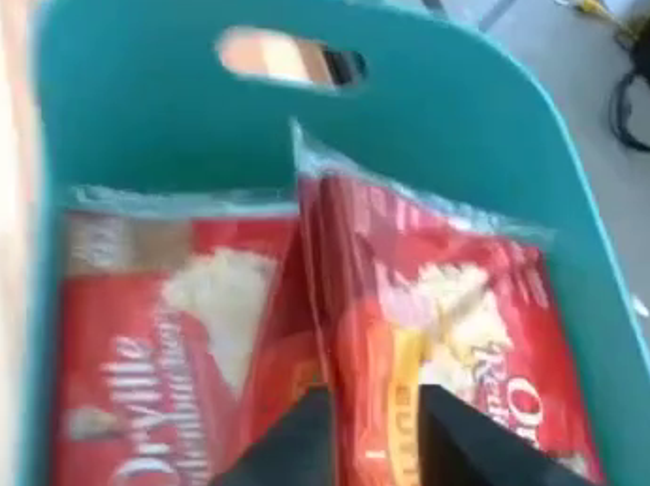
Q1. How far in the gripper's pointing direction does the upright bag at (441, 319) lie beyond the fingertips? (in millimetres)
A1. 66 millimetres

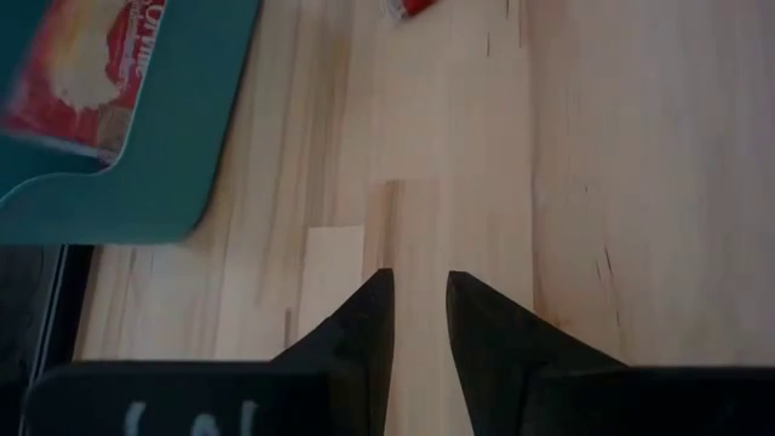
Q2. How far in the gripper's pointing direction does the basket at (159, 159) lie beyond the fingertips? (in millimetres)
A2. 157 millimetres

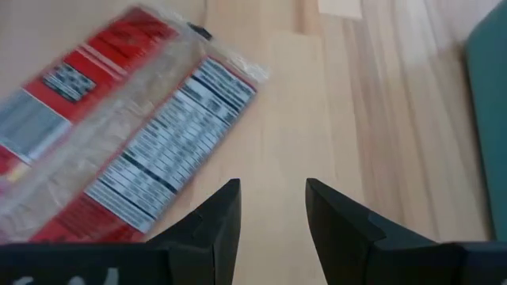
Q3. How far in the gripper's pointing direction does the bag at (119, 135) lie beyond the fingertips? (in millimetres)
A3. 45 millimetres

